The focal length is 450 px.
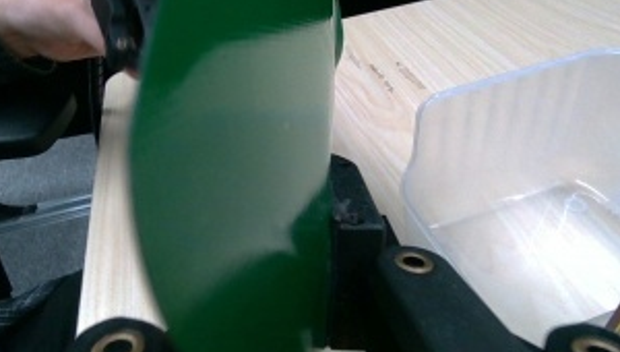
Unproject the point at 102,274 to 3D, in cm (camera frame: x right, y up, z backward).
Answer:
(-13.3, -6.3, -27.9)

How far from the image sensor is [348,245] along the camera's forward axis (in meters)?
0.079

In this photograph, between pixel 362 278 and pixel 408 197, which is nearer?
pixel 362 278

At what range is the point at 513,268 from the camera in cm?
26.5

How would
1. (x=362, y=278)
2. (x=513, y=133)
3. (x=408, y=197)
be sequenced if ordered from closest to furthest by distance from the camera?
1. (x=362, y=278)
2. (x=408, y=197)
3. (x=513, y=133)

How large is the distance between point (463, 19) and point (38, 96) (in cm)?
42.3

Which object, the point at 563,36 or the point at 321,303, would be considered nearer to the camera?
the point at 321,303

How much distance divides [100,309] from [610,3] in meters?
0.555

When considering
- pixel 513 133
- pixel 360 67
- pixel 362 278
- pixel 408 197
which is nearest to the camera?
pixel 362 278

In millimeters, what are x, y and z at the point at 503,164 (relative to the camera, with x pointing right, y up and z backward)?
(115, 7, -281)

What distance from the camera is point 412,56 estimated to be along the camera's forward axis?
44.1 centimetres

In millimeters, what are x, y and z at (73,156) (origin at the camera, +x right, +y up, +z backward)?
(-781, 64, -1412)

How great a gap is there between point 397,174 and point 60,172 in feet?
4.375

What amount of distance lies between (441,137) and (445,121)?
1.0 cm

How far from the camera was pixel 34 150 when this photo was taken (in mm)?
317

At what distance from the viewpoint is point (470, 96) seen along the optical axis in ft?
0.782

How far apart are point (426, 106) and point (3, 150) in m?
0.297

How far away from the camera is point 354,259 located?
0.080m

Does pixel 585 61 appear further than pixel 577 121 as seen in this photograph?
No

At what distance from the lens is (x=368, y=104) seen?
38.9 centimetres

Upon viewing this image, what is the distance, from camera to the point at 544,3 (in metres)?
0.500

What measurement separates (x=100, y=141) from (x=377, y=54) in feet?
0.905

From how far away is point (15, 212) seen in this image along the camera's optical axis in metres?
1.183
